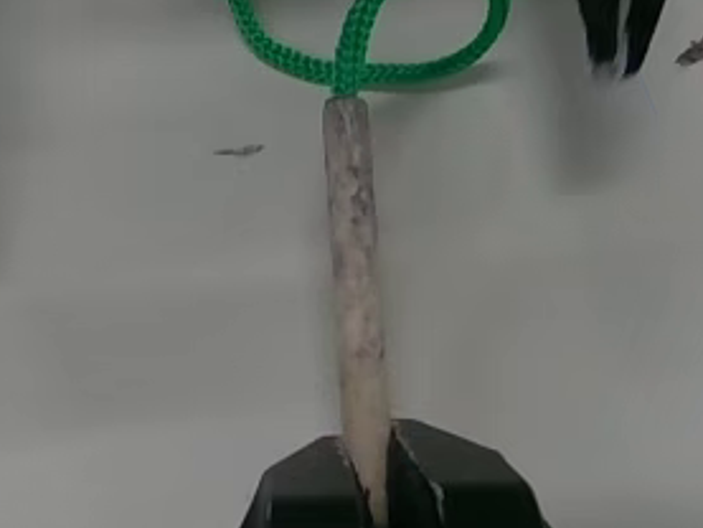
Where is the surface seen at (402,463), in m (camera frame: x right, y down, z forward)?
(0.005, 0.018, 0.089)

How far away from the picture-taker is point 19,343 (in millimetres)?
113

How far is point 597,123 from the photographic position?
0.132m

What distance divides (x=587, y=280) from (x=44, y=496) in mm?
68

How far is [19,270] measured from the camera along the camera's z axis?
4.59 inches

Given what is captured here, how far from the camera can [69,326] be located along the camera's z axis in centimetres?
11.4

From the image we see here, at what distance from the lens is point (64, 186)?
12.2 cm

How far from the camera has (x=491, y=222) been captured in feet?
0.408

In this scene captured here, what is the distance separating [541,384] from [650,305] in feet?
0.059

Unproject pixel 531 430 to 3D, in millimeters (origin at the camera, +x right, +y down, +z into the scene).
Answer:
(20, 19, 112)

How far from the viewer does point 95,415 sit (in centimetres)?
10.9

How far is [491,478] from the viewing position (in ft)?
0.251

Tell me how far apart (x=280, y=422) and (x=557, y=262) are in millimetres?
39

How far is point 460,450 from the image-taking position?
8.6 cm

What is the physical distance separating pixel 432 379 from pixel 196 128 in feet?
0.142

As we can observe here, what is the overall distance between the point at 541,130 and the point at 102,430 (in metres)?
0.066

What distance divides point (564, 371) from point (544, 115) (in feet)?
0.114

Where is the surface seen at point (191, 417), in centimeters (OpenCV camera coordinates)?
(-1.8, 1.7, 11.0)
